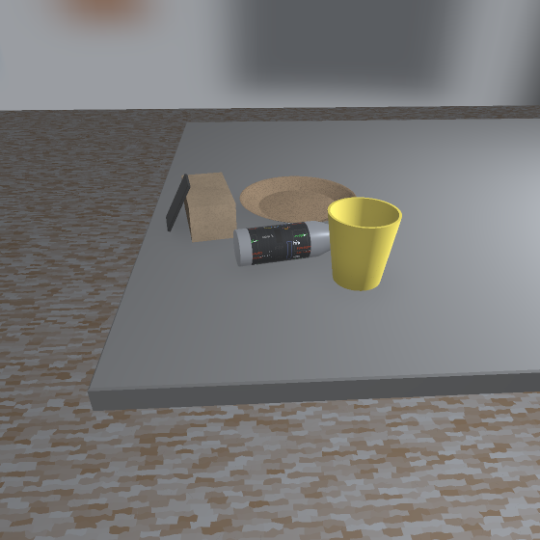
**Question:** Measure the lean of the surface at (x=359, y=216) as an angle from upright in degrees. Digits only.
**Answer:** 8

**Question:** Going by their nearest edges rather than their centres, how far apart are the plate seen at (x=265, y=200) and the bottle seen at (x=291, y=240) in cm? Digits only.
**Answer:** 3.8

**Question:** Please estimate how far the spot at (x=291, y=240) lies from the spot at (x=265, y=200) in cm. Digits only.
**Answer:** 21.2

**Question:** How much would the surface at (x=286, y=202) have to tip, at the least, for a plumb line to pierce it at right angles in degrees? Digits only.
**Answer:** 0

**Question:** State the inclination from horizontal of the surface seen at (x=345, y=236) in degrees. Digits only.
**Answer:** 82

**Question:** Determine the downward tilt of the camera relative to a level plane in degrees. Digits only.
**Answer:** 32

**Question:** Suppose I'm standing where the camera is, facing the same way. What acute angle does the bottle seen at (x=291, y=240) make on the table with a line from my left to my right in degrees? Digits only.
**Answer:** 15

